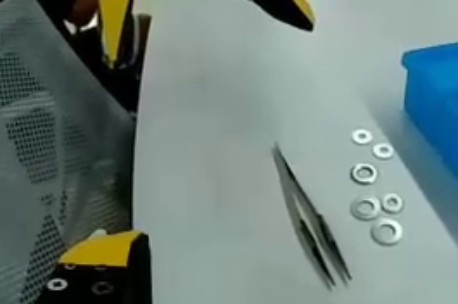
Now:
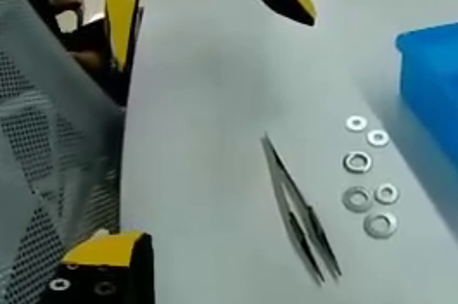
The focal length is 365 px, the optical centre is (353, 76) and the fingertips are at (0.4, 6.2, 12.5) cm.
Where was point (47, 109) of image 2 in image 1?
[54, 111]
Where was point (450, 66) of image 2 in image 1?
[452, 83]
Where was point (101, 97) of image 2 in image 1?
[108, 101]
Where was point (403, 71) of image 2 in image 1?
[407, 88]
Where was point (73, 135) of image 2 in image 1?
[80, 138]
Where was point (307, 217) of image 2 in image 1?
[318, 225]
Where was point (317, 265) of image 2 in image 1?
[328, 270]
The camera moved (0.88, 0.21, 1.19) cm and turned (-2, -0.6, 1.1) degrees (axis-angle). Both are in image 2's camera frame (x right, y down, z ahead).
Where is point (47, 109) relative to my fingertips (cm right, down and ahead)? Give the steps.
Match in image 1: (54, 111)
Lens distortion: too large to triangulate
Depth by eye ≈ 20.5 cm
Right of the camera ≈ -23.4 cm
Down from the camera ≈ 2.5 cm
Offset = (right, down, depth) - fingertips = (-23.4, 2.5, 20.5) - (0.4, 6.2, 12.5) = (-23.8, -3.7, 8.0) cm
Is that point where the fingertips would close? no
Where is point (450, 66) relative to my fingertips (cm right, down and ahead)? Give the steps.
Match in image 1: (452, 83)
Lens distortion: small
Without the rotation = (452, 83) rotated by (2, 0.6, -1.1) degrees = (456, 68)
Disparity in x = 456 - 450 = 6 px, too small to triangulate
Depth by eye ≈ 31.1 cm
Right of the camera = (x - centre x) × depth / focal length = (450 - 353) × 31.1 / 365 = 8.3 cm
Down from the camera = (y - centre y) × depth / focal length = (66 - 76) × 31.1 / 365 = -0.9 cm
Offset = (right, down, depth) - fingertips = (8.3, -0.9, 31.1) - (0.4, 6.2, 12.5) = (7.9, -7.1, 18.6) cm
Is that point where the fingertips would close? no
